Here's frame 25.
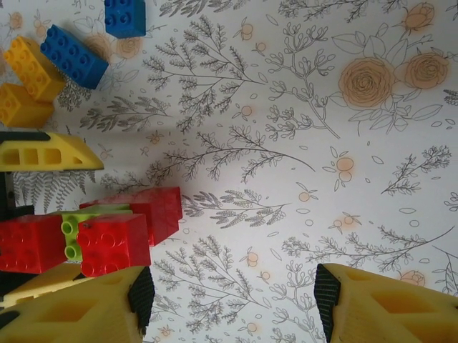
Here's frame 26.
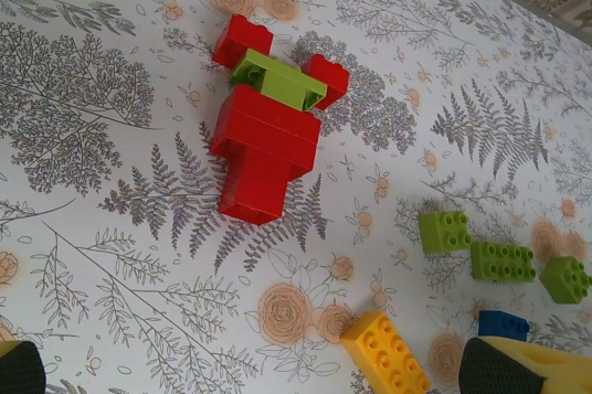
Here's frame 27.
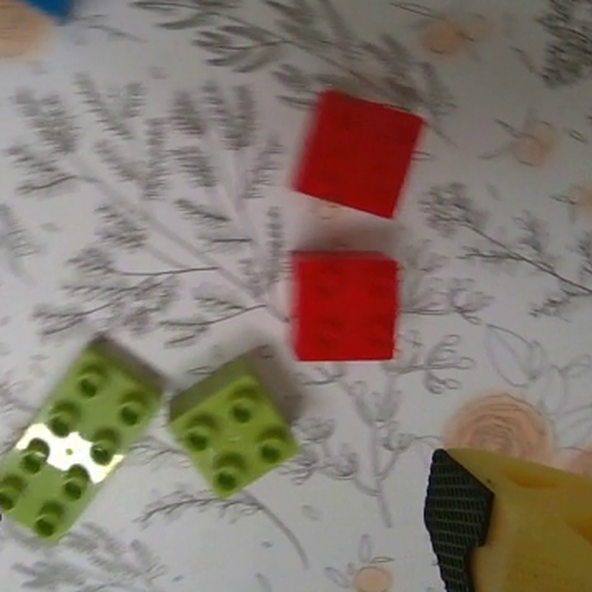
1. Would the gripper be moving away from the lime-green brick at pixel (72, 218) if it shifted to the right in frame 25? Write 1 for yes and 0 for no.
1
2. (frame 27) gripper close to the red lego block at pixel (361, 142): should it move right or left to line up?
right
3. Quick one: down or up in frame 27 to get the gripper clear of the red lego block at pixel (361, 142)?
down
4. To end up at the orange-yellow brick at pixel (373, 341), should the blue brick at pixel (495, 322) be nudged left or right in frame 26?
left
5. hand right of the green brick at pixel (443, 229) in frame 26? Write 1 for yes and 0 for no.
0
